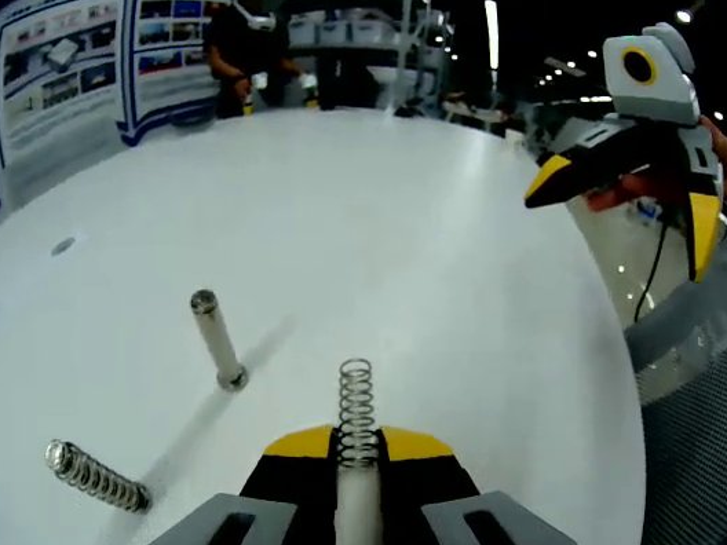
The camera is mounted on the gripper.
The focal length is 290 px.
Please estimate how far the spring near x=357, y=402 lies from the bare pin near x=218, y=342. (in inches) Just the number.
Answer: 2.8
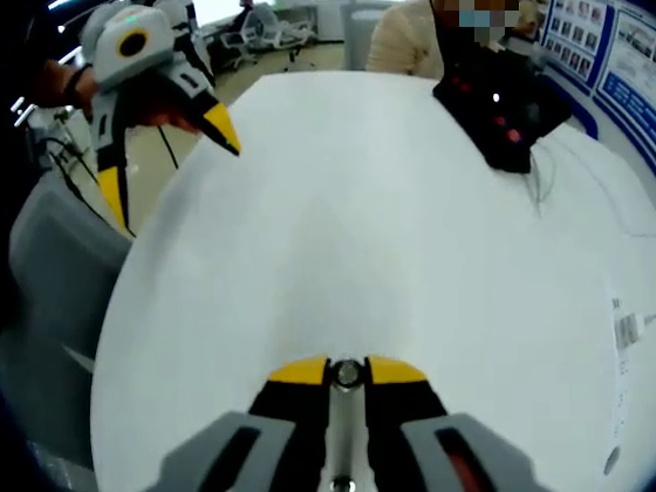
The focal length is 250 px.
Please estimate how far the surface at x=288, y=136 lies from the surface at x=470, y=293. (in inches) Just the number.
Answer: 10.8
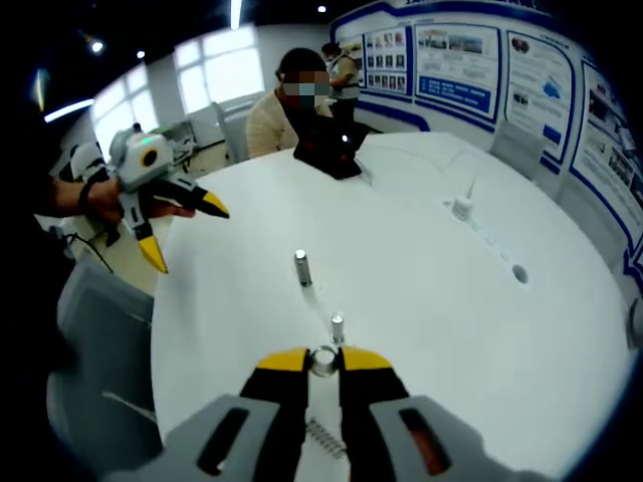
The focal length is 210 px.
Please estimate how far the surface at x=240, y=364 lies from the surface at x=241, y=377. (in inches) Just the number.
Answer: 0.6
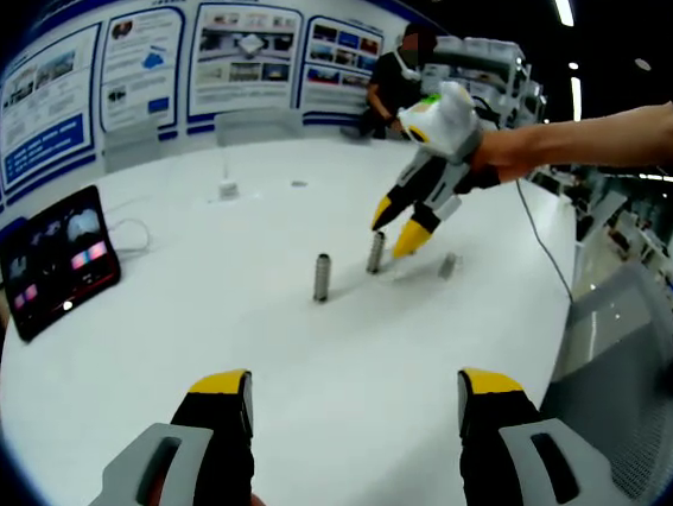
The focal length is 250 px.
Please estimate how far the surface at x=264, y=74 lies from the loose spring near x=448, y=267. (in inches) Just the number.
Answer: 86.0
